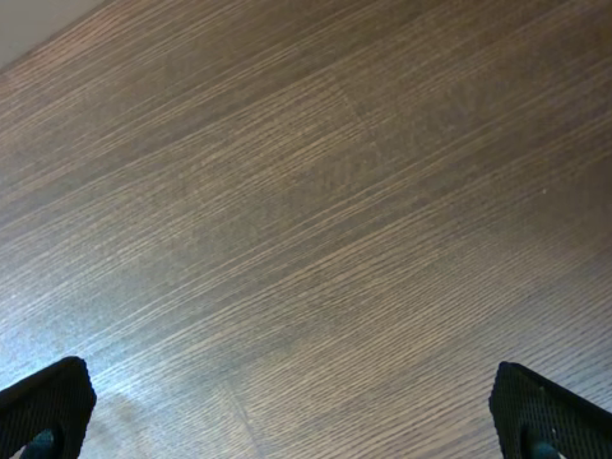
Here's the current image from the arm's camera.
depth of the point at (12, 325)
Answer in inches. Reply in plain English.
In this image, the depth of the point at (12, 325) is roughly 11.4 inches.
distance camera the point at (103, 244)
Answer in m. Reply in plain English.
In this image, the depth of the point at (103, 244) is roughly 0.292 meters.
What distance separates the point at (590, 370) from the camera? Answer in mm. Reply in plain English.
In camera coordinates, the point at (590, 370) has a depth of 266 millimeters.
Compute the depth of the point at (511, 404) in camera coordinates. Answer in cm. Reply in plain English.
Along the camera's viewing axis, the point at (511, 404) is 8.9 centimeters out.
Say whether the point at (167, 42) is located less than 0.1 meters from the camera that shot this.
no
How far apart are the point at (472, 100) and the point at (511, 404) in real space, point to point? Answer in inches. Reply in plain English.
The 3D distance between the point at (472, 100) and the point at (511, 404) comes to 9.6 inches.
